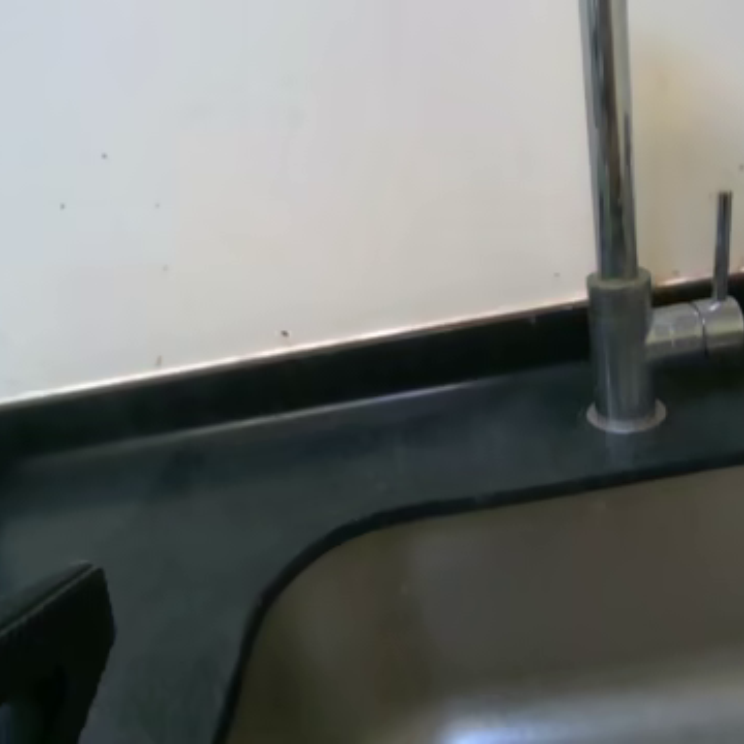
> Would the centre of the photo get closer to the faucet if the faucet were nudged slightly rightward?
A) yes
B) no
B)
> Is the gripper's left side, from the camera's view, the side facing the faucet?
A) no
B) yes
A)
